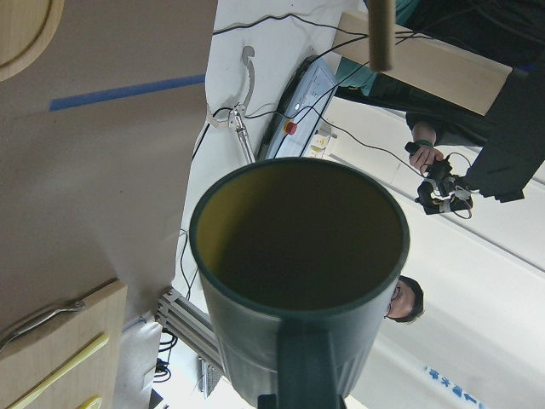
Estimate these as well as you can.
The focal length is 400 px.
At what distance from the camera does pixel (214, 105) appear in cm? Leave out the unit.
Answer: 70.2
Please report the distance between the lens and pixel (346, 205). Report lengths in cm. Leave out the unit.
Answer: 16.9
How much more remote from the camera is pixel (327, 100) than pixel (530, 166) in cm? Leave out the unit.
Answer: 20.7
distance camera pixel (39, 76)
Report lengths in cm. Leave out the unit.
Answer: 30.8
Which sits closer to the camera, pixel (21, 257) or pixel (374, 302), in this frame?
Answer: pixel (374, 302)
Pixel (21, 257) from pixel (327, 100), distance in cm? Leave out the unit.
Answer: 86.7
